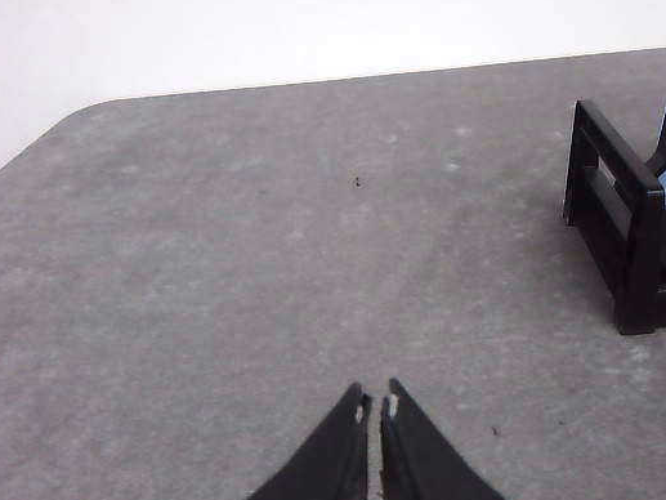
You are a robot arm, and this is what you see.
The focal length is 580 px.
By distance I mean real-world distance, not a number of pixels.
* **point (268, 309) ↔ point (4, 422) distance:** 5.5 inches
* **point (616, 282) ↔ point (135, 123) distance:** 21.4 inches
* **point (348, 476) ↔ point (443, 92) distance:** 23.2 inches
